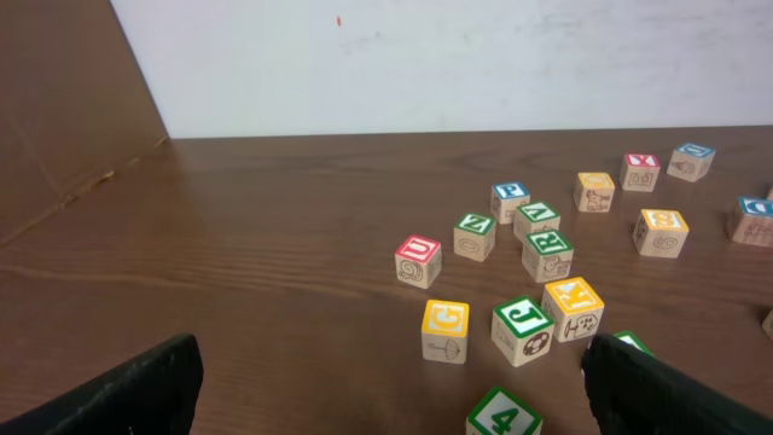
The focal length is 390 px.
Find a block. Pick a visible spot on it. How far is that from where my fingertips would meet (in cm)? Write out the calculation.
Where the fingertips would meet: at (385, 357), depth: about 9.5 cm
Block: at (447, 314), depth: about 27.0 cm
Forward = object depth - fingertip depth = 27.0 - 9.5 = 17.5 cm
Right of the fingertips: about 4.1 cm
Down from the fingertips: about 3.2 cm
Distance = sqrt(forward^2 + right^2 + down^2) = sqrt(17.5^2 + 4.1^2 + 3.2^2) = 18.3 cm
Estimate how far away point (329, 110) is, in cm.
61.2
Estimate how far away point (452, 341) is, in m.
0.26
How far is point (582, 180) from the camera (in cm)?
39.6
